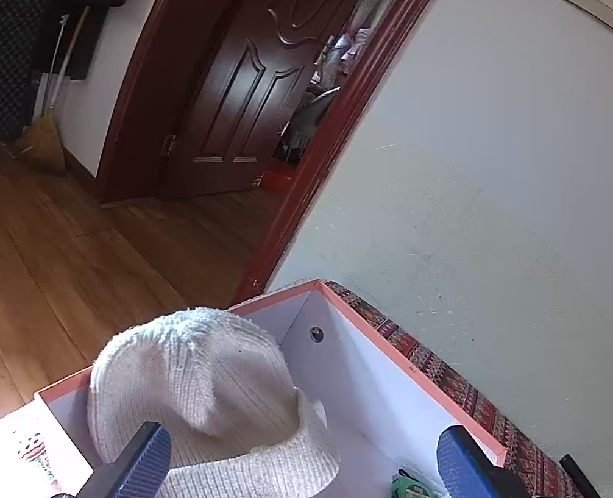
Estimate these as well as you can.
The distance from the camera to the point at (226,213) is 1.9 metres.
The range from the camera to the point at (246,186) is 2.3 metres.
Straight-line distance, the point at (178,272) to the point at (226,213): 0.7 metres.
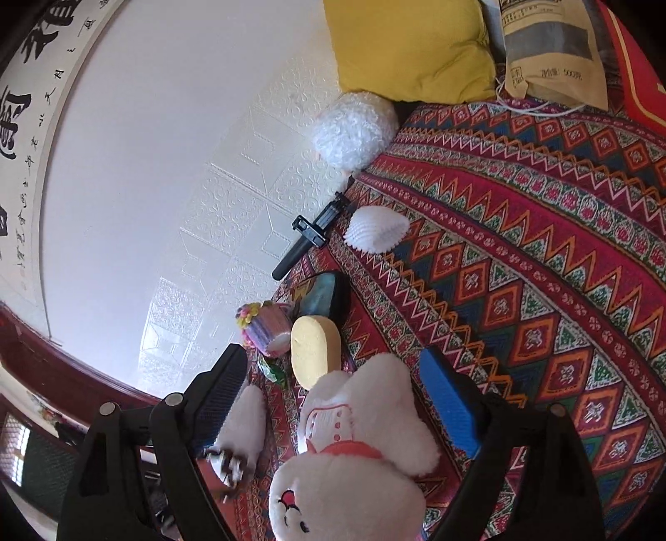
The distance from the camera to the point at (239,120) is 0.4 metres.
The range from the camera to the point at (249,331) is 0.3 metres.
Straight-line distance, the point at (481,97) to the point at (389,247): 0.3 metres.
